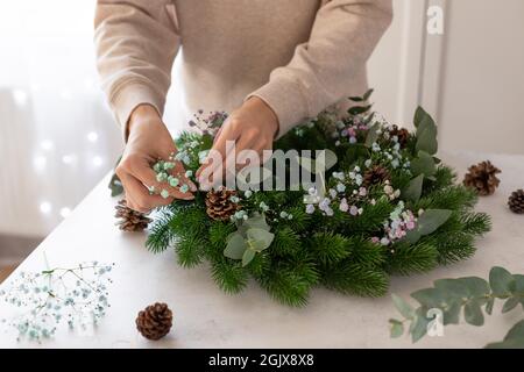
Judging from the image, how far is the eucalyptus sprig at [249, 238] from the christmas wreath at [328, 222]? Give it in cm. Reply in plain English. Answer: Around 11 centimeters, point to point.
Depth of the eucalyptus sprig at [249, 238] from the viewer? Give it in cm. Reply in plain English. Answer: The depth is 124 centimeters.
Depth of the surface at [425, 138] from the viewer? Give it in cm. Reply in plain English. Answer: Its depth is about 143 centimeters.
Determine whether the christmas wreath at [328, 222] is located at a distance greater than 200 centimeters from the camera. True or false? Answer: False.
